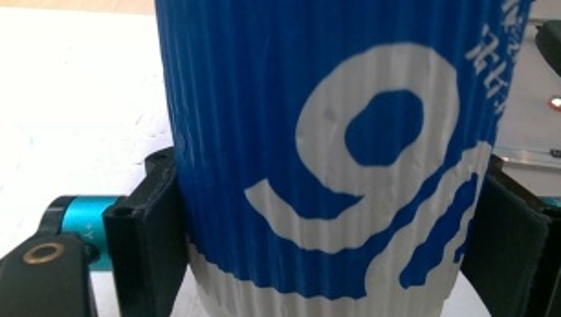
(1) Which of these two is further from the camera: point 543,151, point 193,253? Answer in a sentence.
Solution: My answer is point 543,151.
(2) What's nearer the camera in this picture, point 523,114 or point 54,270? Answer in a sentence.
Solution: Point 54,270 is nearer the lens.
(3) I'm checking: point 558,240 further than 200 millimetres from the camera? Return a boolean.
Solution: false
(4) 100 millimetres: is point 514,316 farther than that from the camera? Return a boolean.
Solution: false
(5) does point 288,61 sit further than 40 millimetres away from the lens
Return a boolean.
Solution: true
(6) How far is point 558,240 from point 523,114? Tell me briefly.
Solution: About 1832 millimetres, straight-line.
